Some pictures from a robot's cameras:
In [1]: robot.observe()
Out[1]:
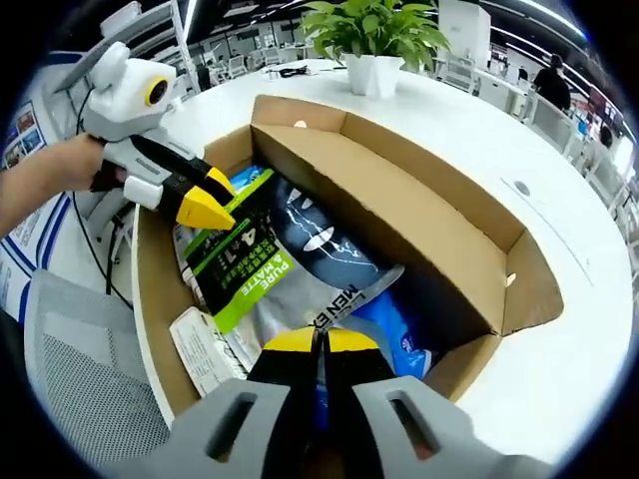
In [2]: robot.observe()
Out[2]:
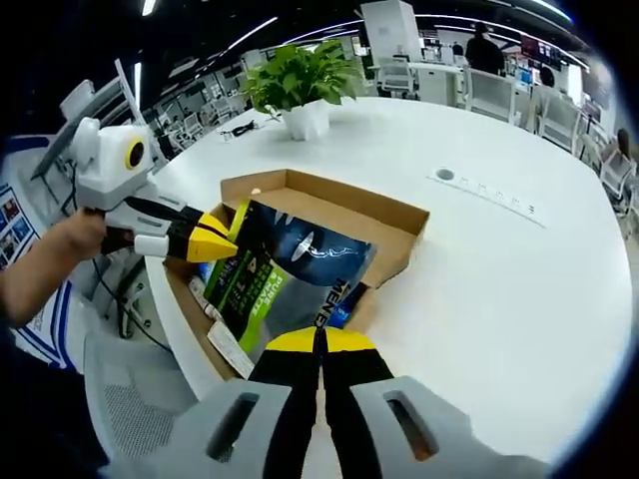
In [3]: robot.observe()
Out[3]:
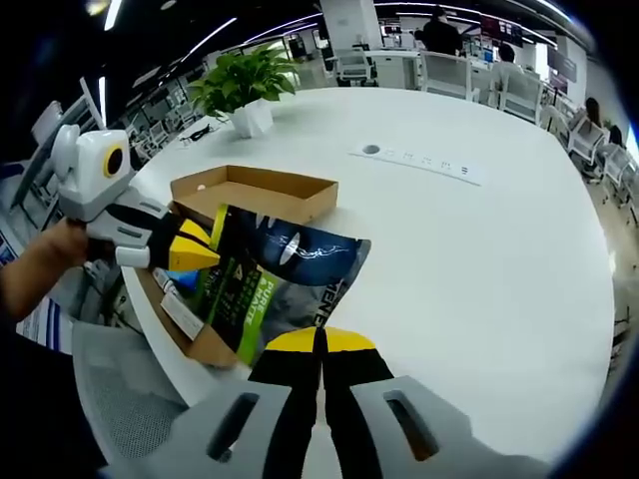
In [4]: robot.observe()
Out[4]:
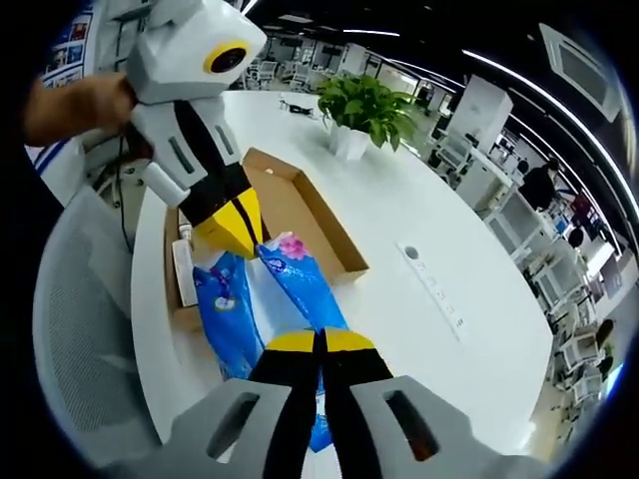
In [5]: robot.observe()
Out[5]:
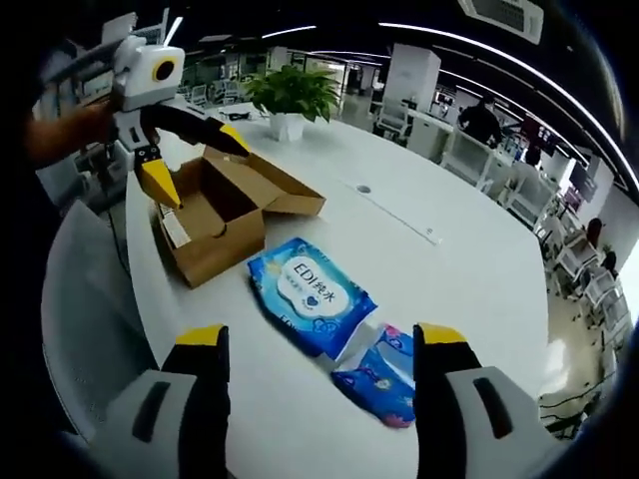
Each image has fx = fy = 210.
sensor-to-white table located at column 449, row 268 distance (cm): 39.3
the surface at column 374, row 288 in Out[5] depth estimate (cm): 34.3
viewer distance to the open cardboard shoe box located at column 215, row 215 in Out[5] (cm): 42.7
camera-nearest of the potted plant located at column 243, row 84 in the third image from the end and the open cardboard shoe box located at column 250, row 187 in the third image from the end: open cardboard shoe box
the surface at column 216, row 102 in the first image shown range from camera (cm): 69.0
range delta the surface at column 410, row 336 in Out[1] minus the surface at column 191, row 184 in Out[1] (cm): -2.7
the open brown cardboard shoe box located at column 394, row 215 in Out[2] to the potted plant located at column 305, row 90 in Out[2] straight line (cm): 46.2
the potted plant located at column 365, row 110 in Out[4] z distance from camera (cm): 56.8
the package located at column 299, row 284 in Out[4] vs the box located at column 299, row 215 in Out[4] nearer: package
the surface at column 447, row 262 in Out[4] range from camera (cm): 49.5
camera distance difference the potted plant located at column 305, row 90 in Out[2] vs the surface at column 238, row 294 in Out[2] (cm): 33.5
